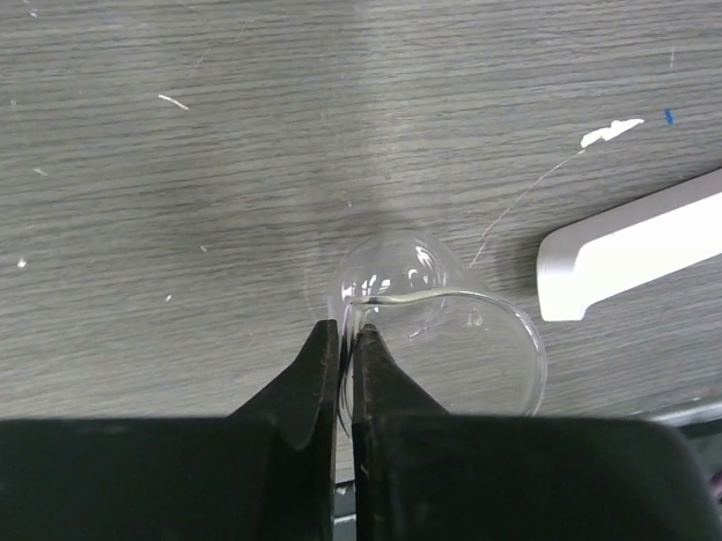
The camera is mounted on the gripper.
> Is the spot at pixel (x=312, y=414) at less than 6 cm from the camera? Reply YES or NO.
NO
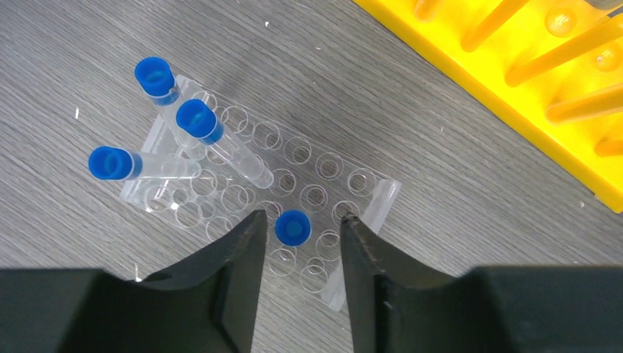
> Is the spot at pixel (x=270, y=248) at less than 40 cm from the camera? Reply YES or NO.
YES
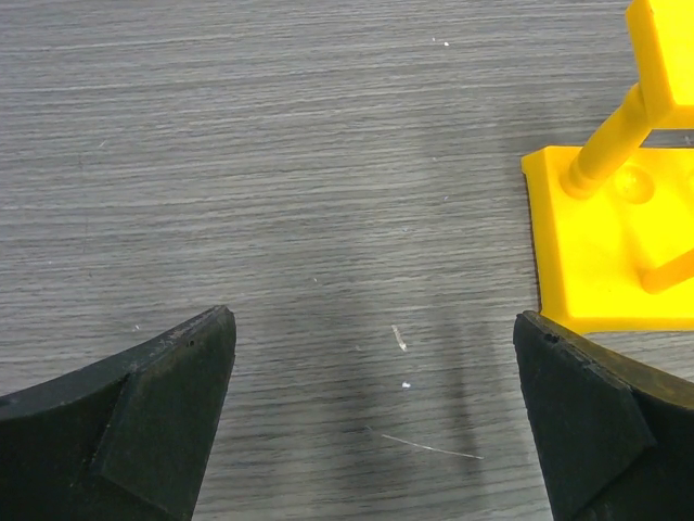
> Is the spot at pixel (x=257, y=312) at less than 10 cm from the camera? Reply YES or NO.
NO
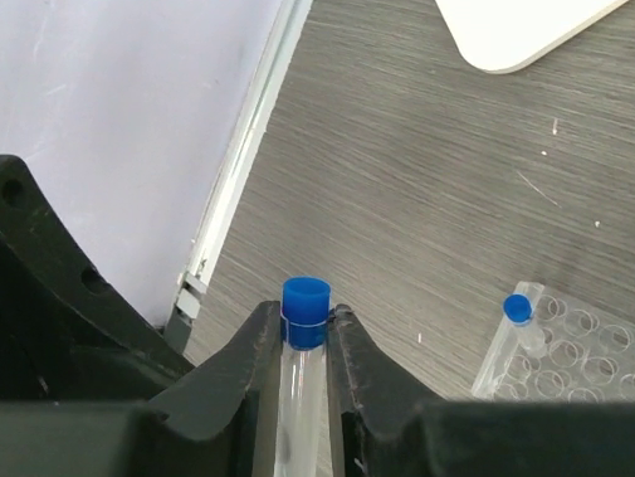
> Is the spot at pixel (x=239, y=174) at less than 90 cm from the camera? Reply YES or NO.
YES
